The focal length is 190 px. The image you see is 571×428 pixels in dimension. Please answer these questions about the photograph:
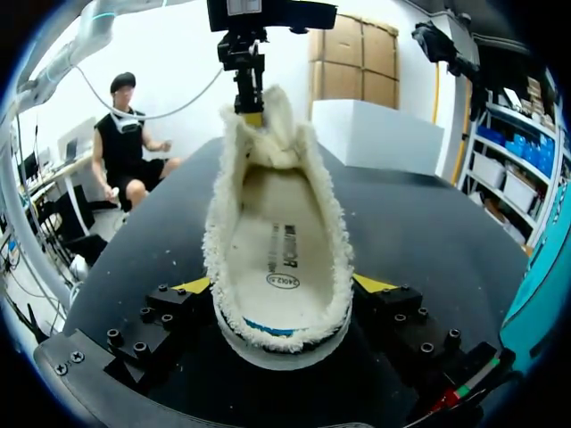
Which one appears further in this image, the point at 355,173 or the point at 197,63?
the point at 197,63

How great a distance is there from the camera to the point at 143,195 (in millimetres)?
905

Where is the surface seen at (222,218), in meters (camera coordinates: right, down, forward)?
(-0.032, 0.004, 0.093)

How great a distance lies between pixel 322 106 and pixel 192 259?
541 millimetres

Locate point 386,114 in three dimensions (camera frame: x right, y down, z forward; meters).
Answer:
(0.212, -0.204, 0.318)

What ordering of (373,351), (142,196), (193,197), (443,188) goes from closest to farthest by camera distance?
1. (373,351)
2. (193,197)
3. (443,188)
4. (142,196)

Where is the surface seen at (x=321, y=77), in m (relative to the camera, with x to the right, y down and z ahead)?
(0.271, -1.012, 1.143)

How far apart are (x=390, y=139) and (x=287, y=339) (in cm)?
42.3

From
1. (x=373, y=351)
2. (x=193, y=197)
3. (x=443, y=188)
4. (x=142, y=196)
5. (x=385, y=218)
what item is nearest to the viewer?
(x=373, y=351)

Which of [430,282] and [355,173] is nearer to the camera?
[430,282]

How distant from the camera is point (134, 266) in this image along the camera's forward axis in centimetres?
12.5

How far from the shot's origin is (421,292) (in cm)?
11.4

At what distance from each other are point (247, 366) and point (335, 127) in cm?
46.6

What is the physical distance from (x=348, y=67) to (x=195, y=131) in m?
1.36

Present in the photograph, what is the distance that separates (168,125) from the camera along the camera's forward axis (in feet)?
4.27

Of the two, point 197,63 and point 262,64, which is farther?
point 197,63

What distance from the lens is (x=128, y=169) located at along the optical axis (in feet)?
3.02

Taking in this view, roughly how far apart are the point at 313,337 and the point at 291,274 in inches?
1.61

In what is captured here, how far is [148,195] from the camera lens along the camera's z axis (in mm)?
241

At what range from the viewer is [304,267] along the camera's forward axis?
0.10 metres

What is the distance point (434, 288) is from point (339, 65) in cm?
157.4

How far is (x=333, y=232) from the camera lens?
10.2 cm

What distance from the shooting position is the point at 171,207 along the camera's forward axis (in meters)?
0.21
